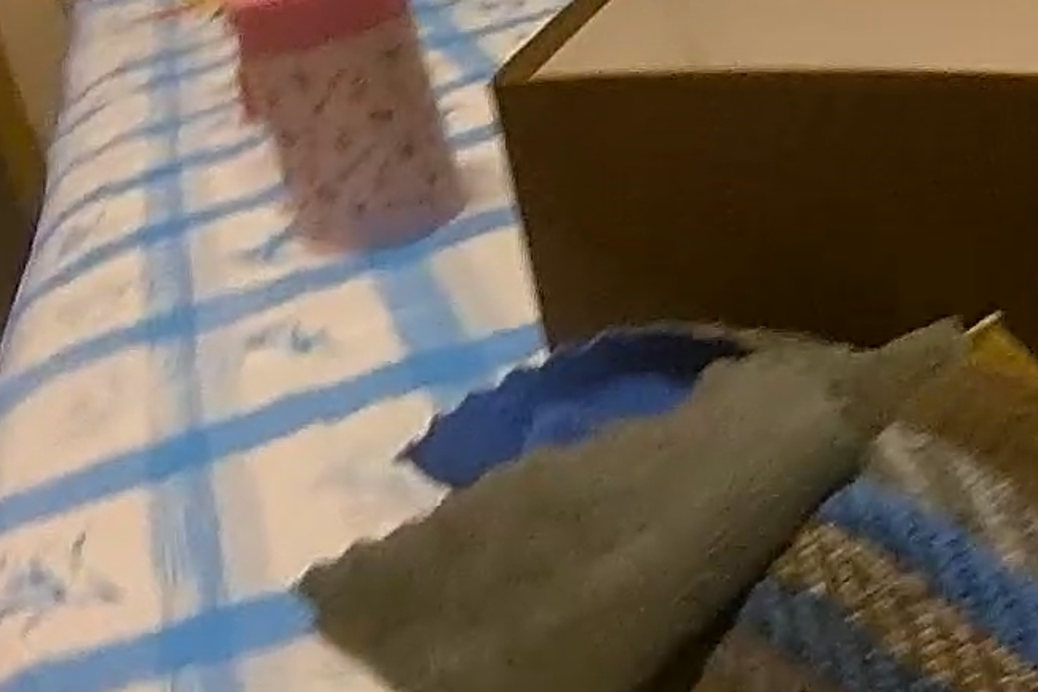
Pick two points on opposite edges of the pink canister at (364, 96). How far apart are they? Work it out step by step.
Physical size ~ 8.1 cm
Opposite edges: (263, 122), (428, 80)
Size in pixels = sqrt((428 - 263)**2 + (122 - 80)**2) = 170 px
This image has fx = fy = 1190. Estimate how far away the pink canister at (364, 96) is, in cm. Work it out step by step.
Depth = focal length * physical size / size in pixels = 1190 * 8.1 / 170 = 56.7 cm
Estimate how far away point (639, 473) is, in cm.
30.5
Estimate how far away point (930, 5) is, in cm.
51.9
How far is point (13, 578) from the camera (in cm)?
40.7
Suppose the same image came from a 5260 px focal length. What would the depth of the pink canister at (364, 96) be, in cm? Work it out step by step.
Depth = focal length * physical size / size in pixels = 5260 * 8.1 / 170 = 250.6 cm
